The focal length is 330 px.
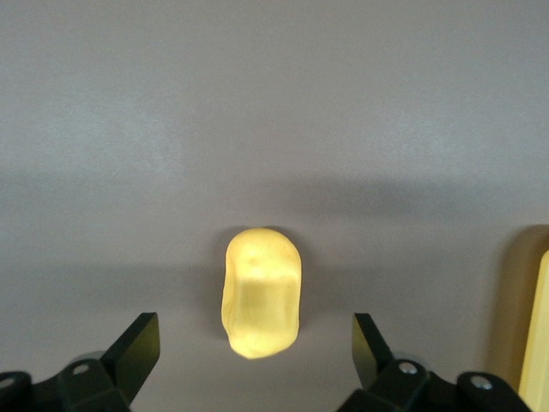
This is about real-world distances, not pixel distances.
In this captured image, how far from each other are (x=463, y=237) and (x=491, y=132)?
0.277 ft

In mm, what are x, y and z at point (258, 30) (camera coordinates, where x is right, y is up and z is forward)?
(-13, 129, 238)

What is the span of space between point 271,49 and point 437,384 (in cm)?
22.6

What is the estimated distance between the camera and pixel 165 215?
24.9 cm

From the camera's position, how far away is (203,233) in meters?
0.251

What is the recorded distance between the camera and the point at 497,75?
252 millimetres

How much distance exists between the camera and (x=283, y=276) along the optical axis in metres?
0.210

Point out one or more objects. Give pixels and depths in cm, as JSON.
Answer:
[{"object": "potato", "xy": [262, 291], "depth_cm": 20.6}]

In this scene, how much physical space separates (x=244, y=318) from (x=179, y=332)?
7.7 cm

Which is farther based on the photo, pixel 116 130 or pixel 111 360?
pixel 116 130

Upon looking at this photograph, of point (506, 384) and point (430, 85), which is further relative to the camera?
point (430, 85)

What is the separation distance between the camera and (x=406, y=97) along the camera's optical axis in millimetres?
251

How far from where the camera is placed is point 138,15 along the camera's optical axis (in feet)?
0.757

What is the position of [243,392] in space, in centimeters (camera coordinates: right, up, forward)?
(-2.7, -14.6, 26.3)

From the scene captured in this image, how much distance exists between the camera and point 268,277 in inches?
8.14

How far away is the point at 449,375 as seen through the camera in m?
0.274

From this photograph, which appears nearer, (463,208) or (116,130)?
(116,130)

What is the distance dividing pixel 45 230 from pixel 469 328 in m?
0.339
